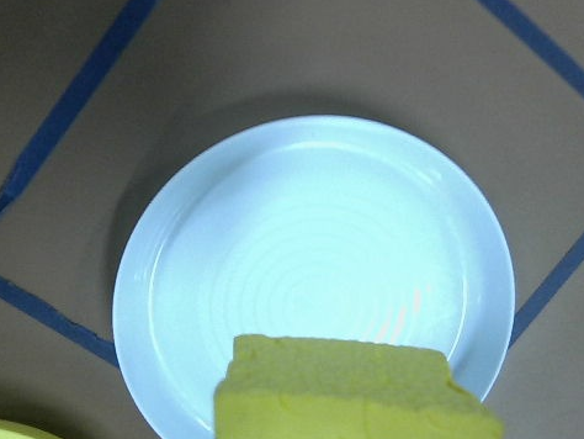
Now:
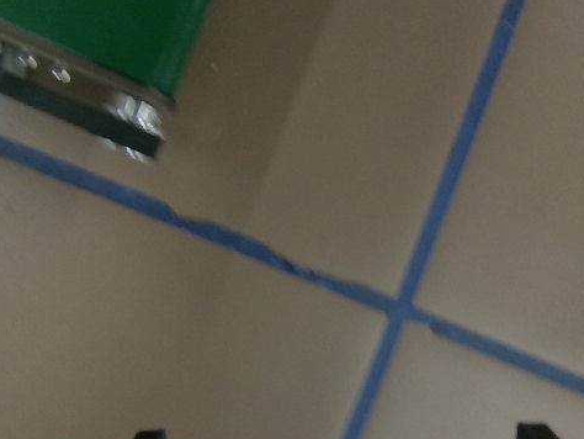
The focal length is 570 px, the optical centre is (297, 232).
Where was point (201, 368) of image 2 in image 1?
out of view
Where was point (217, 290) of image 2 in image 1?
out of view
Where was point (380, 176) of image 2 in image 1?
out of view
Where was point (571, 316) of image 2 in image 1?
out of view
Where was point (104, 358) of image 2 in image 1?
out of view
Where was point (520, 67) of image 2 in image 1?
out of view
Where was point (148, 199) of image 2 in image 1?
out of view
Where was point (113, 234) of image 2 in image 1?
out of view
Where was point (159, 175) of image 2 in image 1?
out of view
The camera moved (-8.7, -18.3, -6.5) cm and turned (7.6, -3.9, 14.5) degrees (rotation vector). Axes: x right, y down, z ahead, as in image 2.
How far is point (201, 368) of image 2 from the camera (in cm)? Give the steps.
Same point in image 1: out of view, so can't triangulate
Depth by eye ~ 31.4 cm
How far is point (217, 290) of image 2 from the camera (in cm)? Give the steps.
Same point in image 1: out of view, so can't triangulate
Depth by eye ~ 31.2 cm
